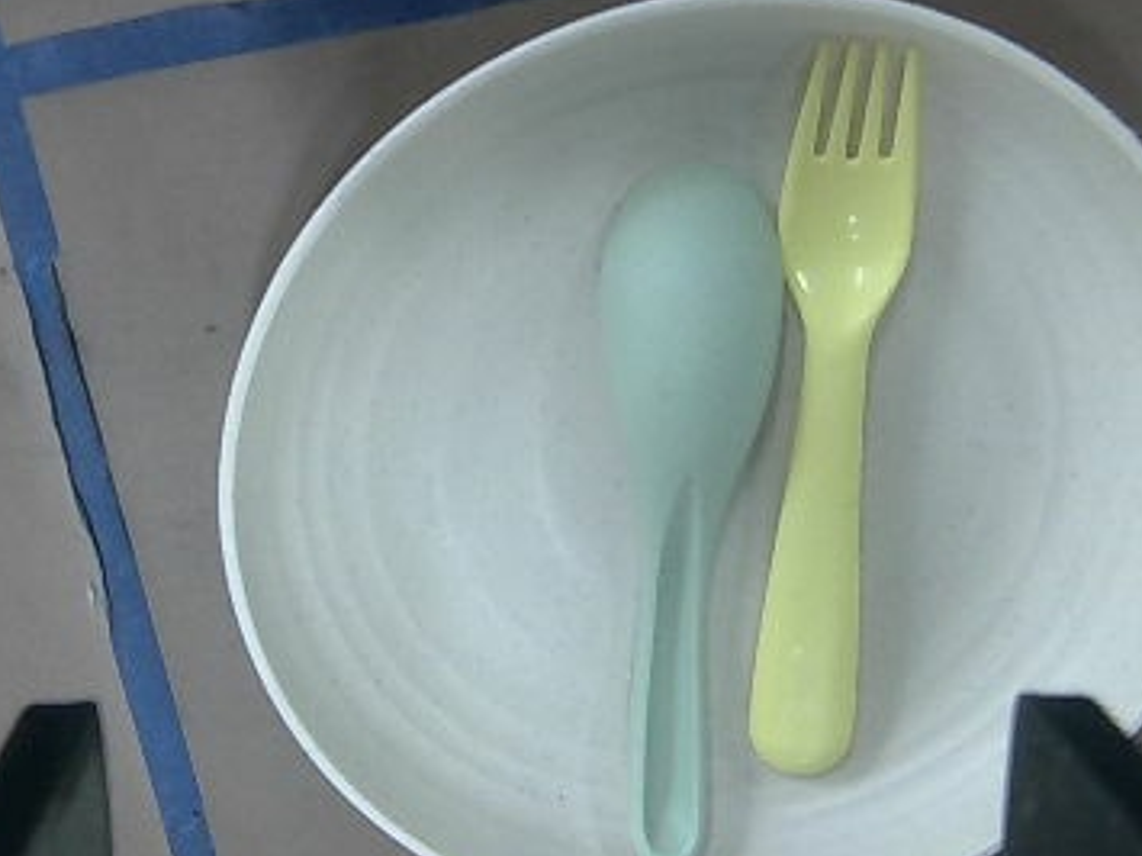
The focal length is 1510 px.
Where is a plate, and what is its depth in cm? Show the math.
Position in the image: (432, 561)
Opposite edges: (345, 793), (1113, 123)
Span in pixels = sqrt((1113 - 345)^2 + (793 - 123)^2) = 1019 px
Actual span ≈ 19.6 cm
Depth = focal length * actual span / span in pixels = 1510 * 19.6 / 1019 = 29.0 cm
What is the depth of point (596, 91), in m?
0.284
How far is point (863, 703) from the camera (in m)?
0.335
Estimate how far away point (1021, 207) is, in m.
0.297
